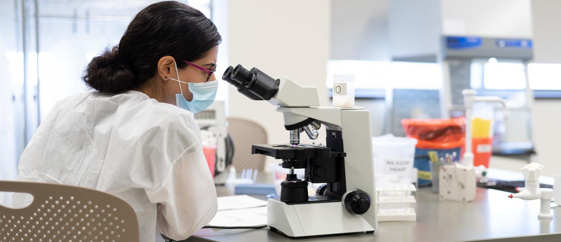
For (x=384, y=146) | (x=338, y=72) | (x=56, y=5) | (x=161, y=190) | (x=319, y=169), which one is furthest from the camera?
(x=338, y=72)

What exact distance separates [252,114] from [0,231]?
2968 millimetres

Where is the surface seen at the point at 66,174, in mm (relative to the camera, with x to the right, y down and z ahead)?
(-493, 123, 1136)

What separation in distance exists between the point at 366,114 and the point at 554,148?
13.9 feet

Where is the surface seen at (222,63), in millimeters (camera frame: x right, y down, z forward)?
(-474, -471, 4016)

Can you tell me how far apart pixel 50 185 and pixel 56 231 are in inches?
3.9

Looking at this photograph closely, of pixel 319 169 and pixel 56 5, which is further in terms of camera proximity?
pixel 56 5

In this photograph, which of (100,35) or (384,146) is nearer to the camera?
(384,146)

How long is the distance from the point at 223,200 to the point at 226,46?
2407mm

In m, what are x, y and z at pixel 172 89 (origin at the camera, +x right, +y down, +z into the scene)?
(-0.30, -0.09, 1.36)

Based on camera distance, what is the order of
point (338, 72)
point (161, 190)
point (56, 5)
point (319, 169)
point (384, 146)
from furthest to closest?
point (338, 72), point (56, 5), point (384, 146), point (319, 169), point (161, 190)

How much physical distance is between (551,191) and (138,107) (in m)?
1.21

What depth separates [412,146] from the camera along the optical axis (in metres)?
1.91

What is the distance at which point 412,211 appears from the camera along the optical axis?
1.45 m

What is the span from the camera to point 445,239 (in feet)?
3.95

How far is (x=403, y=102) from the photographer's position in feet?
12.8

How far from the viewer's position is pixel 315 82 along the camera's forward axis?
3.95m

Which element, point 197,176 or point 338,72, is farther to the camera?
point 338,72

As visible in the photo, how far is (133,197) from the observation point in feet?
3.60

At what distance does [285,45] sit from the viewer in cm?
389

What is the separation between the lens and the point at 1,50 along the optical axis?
285cm

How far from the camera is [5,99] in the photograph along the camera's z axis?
2865 mm

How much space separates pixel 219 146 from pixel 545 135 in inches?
148
